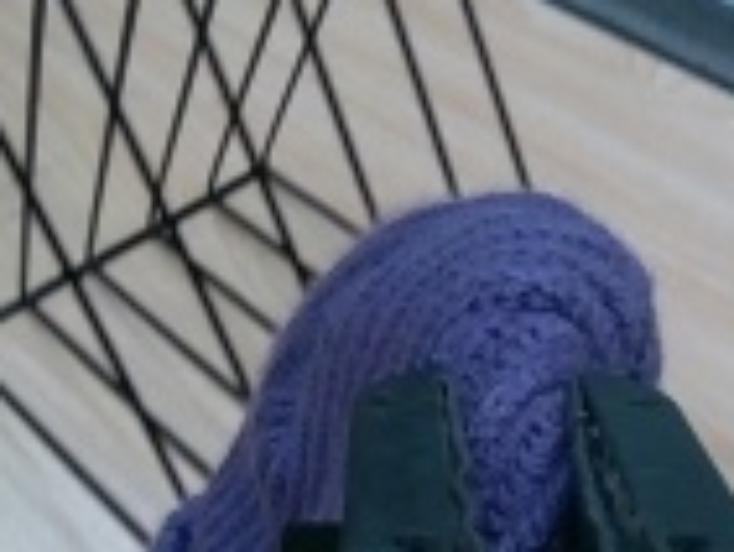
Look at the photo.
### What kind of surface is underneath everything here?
It's a pale surface that looks like light wood, with a faint grain.

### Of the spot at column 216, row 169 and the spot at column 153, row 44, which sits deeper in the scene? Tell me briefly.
That would be the spot at column 153, row 44.

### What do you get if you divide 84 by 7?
Dividing 84 by 7 gives 12.

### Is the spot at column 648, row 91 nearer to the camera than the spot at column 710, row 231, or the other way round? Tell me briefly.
The spot at column 710, row 231, I think.

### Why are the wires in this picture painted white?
They're actually black.

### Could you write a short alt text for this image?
Dark gripper fingers at a purple knitted item beside a black wire frame.

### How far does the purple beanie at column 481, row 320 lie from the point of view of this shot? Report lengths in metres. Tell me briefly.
The depth is 0.12 metres.

